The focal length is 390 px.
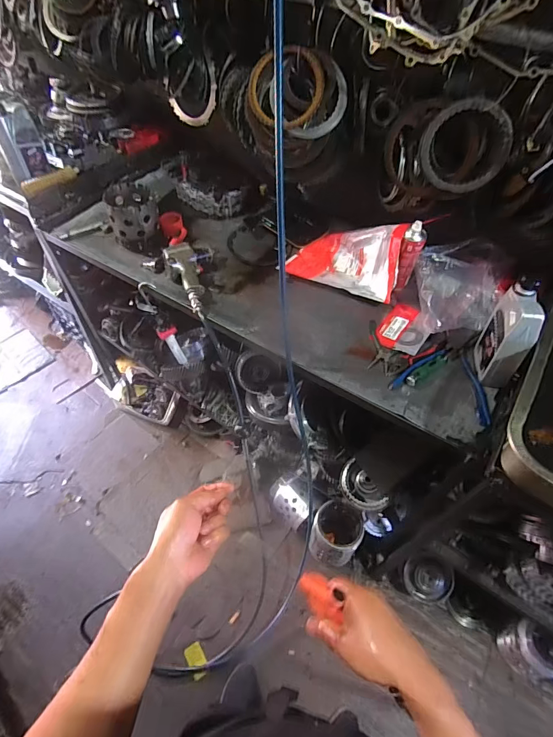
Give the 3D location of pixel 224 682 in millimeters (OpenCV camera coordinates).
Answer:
(-158, 949, 1174)

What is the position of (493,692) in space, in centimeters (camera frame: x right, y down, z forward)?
(65.6, 98.0, 117.4)

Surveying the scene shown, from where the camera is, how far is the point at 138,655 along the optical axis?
39.3 centimetres

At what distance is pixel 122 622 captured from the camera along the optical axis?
395 mm

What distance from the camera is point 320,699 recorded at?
3.795 feet

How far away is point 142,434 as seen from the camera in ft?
5.39

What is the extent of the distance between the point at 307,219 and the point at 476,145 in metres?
0.54

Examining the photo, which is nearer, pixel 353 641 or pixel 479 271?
pixel 353 641

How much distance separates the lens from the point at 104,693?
0.36m

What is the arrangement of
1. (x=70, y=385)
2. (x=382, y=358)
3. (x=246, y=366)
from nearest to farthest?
(x=382, y=358)
(x=246, y=366)
(x=70, y=385)

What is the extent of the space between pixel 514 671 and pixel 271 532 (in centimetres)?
82.9

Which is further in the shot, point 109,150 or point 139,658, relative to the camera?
point 109,150

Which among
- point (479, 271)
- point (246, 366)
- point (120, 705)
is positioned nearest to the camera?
point (120, 705)

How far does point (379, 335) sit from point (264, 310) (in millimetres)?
304

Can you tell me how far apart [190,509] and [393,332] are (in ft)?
2.23

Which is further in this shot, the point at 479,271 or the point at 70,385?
the point at 70,385

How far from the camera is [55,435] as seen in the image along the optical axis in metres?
1.65

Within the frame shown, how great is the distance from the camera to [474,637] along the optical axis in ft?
4.02

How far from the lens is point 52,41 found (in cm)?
136.6

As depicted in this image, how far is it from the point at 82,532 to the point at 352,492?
1009 millimetres

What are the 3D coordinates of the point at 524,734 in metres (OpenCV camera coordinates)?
(0.706, 1.044, 1.107)

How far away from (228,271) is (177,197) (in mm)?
460

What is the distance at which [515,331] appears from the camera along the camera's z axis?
2.449 ft
